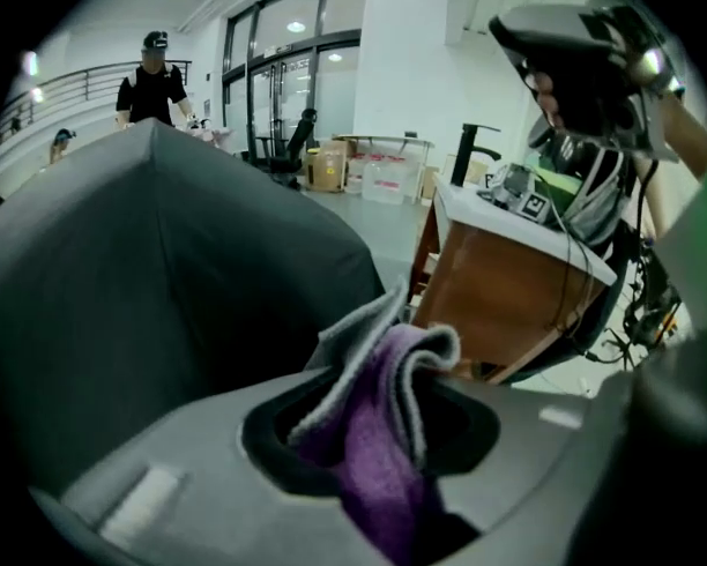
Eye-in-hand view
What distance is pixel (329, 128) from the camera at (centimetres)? 246.6
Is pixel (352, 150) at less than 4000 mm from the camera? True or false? true
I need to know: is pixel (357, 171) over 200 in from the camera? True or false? false
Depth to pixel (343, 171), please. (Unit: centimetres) 211.1
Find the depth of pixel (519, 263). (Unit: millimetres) 224
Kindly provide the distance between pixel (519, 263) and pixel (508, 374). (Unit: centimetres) 40.0
